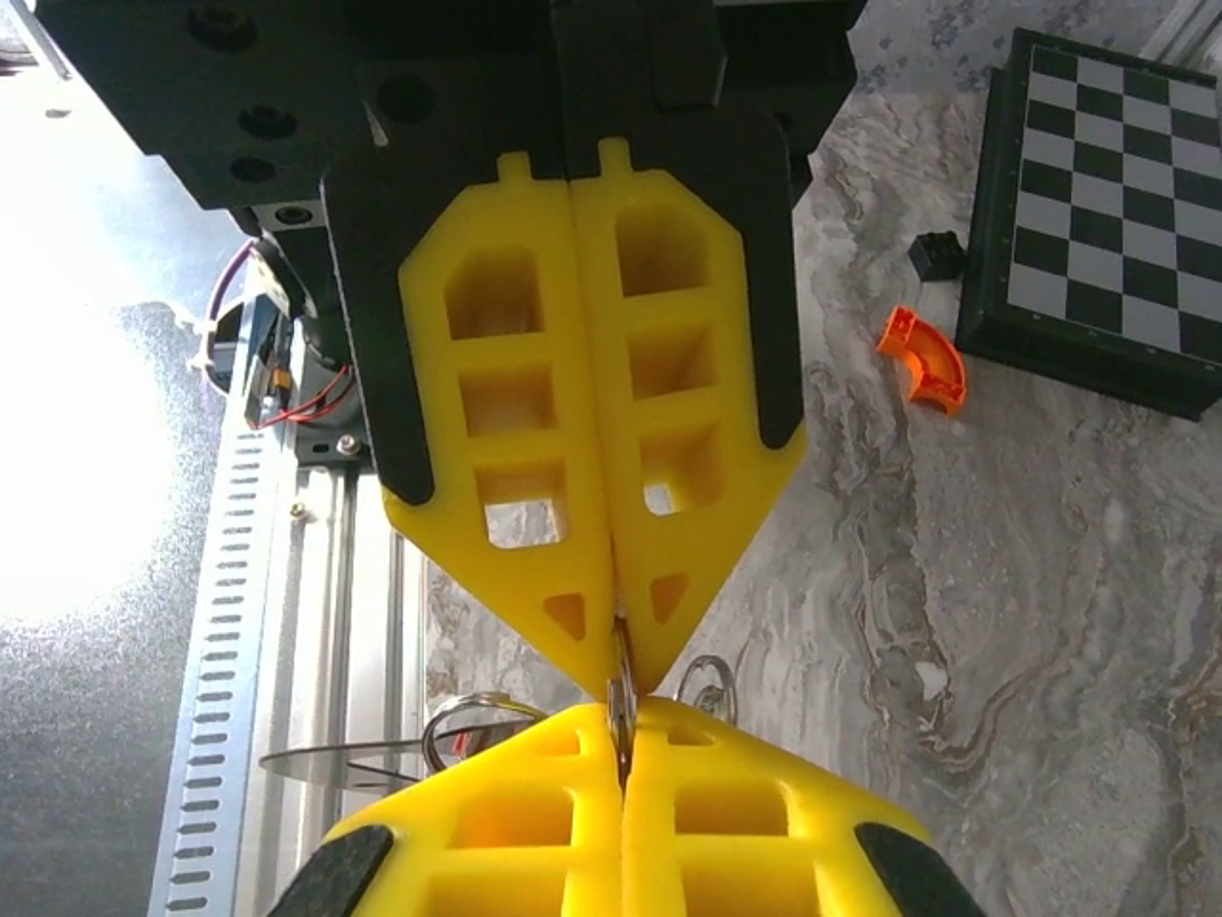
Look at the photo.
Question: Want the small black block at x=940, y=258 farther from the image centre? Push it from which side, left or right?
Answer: Left.

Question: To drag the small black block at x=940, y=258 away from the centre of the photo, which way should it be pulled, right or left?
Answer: Right.

